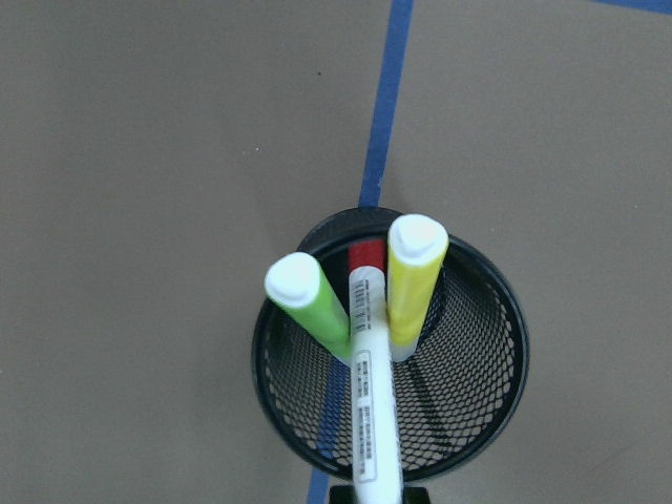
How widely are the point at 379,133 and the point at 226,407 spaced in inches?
6.51

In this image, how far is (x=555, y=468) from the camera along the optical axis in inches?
10.60

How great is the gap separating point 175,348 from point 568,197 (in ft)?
0.71

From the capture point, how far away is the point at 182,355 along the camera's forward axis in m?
0.26

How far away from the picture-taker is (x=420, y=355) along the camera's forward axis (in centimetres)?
24.0

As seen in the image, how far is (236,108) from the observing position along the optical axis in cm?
23.4

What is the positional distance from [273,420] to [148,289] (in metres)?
0.12

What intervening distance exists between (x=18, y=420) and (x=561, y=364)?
0.29 metres

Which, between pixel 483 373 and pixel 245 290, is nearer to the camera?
pixel 483 373

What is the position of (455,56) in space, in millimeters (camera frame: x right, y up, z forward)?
(56, 92, 229)

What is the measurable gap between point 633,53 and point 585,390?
0.565ft

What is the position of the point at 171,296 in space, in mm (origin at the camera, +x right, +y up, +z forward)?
(-85, -24, 251)

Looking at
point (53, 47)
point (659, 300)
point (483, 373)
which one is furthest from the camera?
point (659, 300)

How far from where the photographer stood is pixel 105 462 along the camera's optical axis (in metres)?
0.27

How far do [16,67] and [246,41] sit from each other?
111 mm

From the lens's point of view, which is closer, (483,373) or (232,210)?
(483,373)

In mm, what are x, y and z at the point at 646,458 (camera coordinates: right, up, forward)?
(173, -116, 268)

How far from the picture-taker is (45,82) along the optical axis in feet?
0.76

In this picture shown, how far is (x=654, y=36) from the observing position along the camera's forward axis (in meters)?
0.23

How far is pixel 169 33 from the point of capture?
227 millimetres

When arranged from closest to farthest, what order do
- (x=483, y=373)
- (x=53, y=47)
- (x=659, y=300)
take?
(x=483, y=373), (x=53, y=47), (x=659, y=300)

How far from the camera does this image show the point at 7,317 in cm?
25.3

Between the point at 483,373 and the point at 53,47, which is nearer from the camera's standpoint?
the point at 483,373
